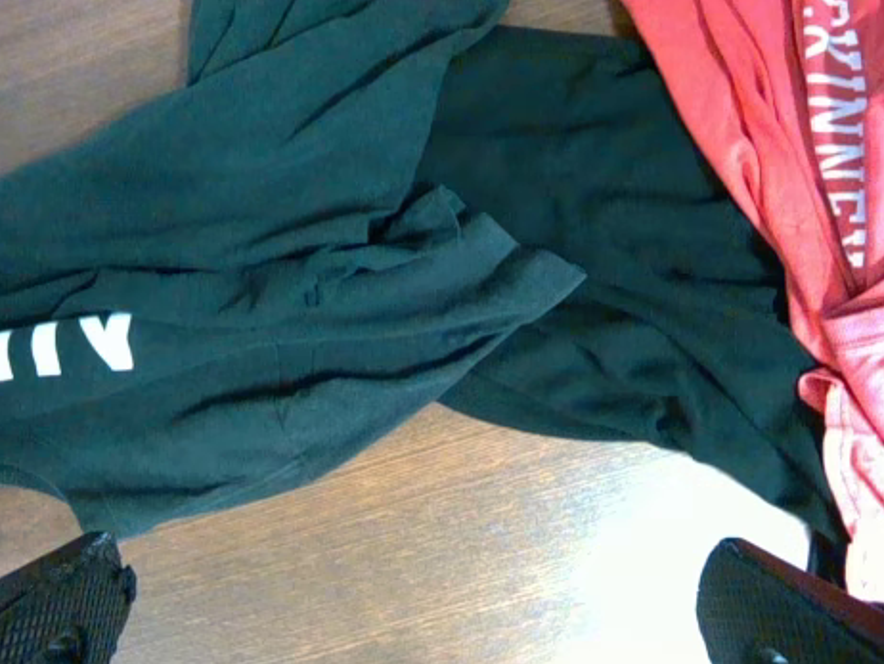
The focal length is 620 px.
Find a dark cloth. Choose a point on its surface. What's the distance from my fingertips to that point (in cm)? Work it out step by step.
Where the fingertips would meet: at (410, 568), depth ≈ 9.5 cm
Dark cloth: at (207, 291), depth ≈ 40.9 cm
Forward = object depth - fingertip depth = 40.9 - 9.5 = 31.4 cm
Right of the fingertips ≈ -13.4 cm
Down from the fingertips ≈ -6.7 cm
Distance = sqrt(forward^2 + right^2 + down^2) = sqrt(31.4^2 + (-13.4)^2 + (-6.7)^2) = 34.8 cm
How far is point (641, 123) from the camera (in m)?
0.402
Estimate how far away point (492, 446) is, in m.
0.407
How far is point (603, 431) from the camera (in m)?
0.397
